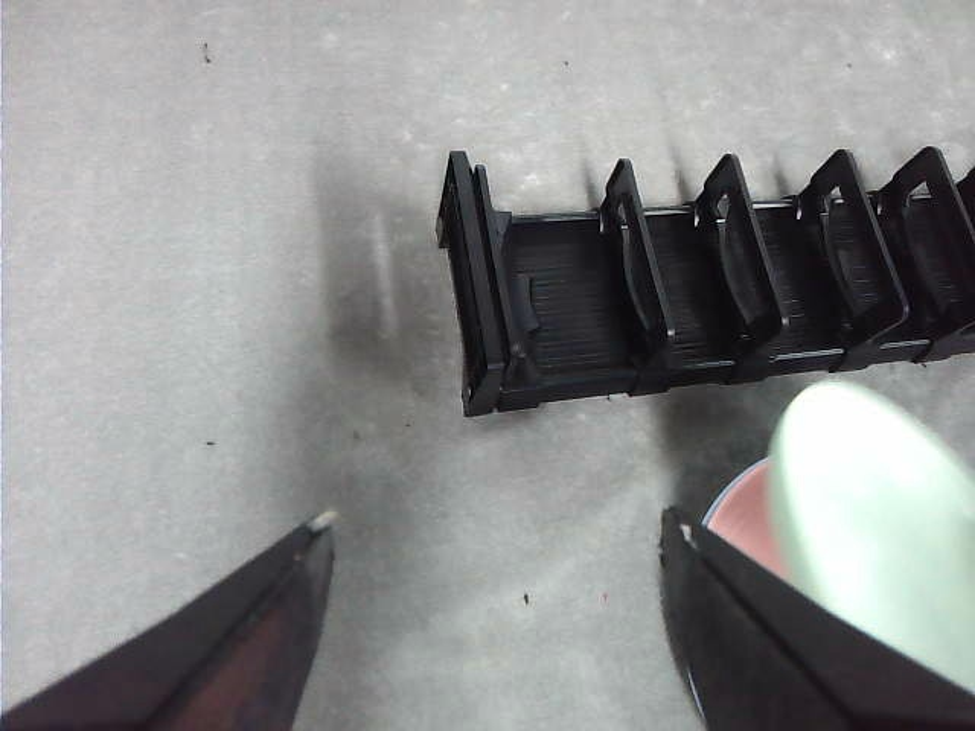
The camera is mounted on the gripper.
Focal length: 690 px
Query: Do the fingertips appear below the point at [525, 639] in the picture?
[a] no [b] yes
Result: a
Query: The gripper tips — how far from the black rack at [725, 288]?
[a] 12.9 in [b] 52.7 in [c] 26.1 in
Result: a
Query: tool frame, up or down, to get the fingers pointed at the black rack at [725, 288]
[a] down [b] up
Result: a
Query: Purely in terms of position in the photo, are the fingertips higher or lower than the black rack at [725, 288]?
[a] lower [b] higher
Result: a
